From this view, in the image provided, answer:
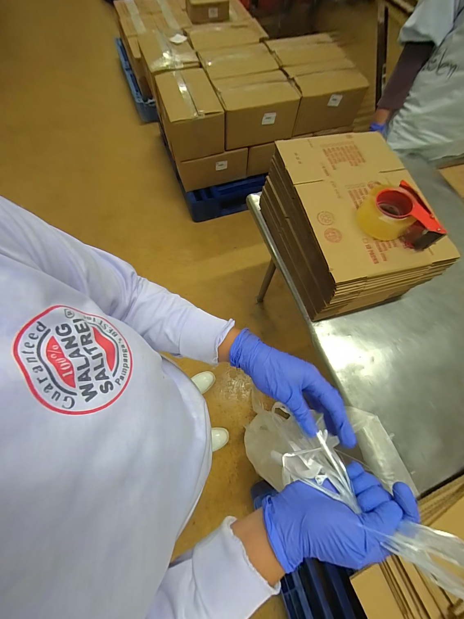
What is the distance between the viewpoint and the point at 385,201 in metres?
0.55

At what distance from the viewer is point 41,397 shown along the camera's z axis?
150mm

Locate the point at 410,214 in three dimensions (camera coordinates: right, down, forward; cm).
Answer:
(37.0, -19.7, 51.6)

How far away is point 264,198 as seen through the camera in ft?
2.53

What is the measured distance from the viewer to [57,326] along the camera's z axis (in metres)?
0.18

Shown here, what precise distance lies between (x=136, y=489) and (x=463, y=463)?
73.1 centimetres

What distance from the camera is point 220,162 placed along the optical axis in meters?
1.45

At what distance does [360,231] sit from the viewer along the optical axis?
56.0cm

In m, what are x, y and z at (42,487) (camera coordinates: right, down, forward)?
(-0.103, 0.097, 0.135)

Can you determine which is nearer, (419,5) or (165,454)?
(165,454)

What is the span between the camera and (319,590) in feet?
3.33

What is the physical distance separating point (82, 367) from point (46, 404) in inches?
1.28

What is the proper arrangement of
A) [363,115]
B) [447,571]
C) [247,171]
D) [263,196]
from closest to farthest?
[447,571] → [263,196] → [247,171] → [363,115]

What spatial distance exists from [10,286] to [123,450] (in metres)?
0.13

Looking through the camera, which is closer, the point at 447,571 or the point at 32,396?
the point at 32,396

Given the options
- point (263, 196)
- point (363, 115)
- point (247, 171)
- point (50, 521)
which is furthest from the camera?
point (363, 115)

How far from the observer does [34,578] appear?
4.87 inches

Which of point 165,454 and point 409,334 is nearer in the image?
point 165,454

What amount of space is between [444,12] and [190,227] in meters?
1.35

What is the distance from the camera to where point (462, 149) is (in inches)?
37.19

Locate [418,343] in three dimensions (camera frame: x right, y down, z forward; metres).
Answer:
(0.500, 0.091, 0.669)

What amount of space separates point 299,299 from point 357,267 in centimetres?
20.1

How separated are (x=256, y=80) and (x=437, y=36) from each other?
2.804 feet
